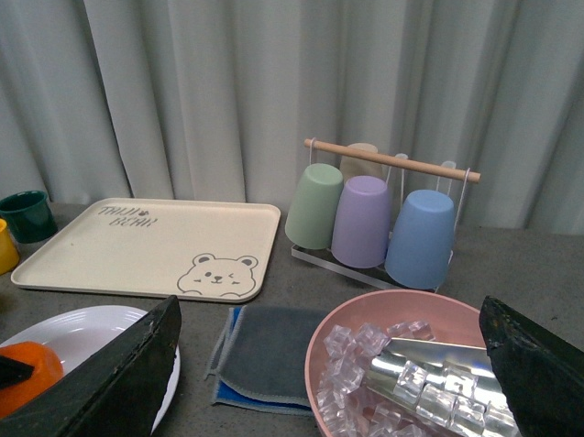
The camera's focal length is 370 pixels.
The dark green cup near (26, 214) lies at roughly 0.617 m from the camera.
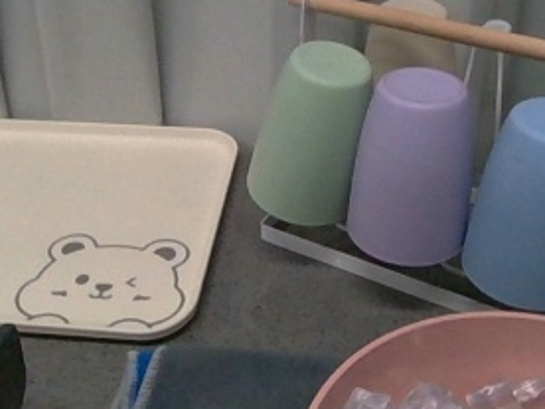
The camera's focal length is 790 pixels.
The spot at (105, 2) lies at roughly 0.645 m from the camera.
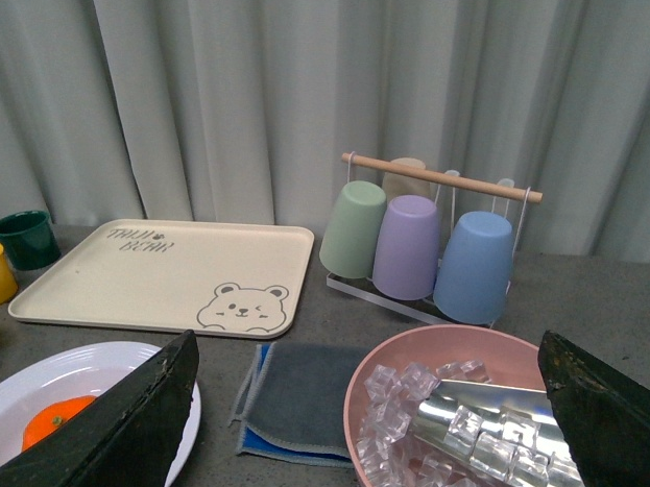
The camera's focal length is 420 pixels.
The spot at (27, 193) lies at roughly 0.734 m from the camera.
